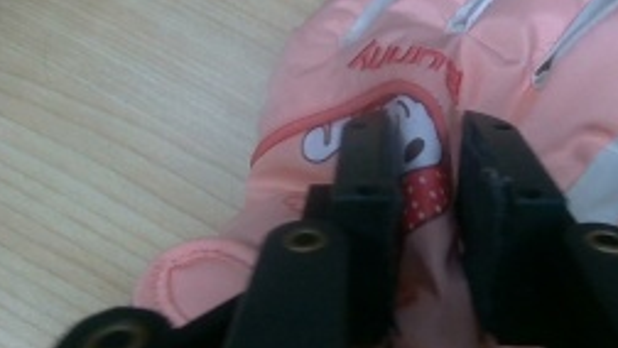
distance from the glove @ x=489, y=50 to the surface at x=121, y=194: 0.130 m
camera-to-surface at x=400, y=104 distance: 0.112 m
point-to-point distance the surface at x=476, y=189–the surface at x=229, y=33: 0.151 m
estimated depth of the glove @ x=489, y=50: 0.122 m
